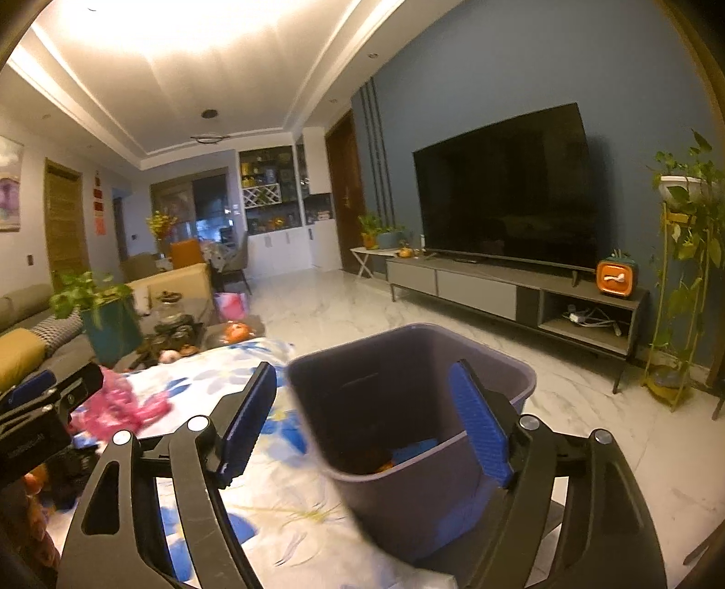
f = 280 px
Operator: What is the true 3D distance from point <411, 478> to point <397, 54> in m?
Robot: 3.19
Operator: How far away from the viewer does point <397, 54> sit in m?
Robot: 2.07
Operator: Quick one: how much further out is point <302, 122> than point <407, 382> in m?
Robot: 3.43
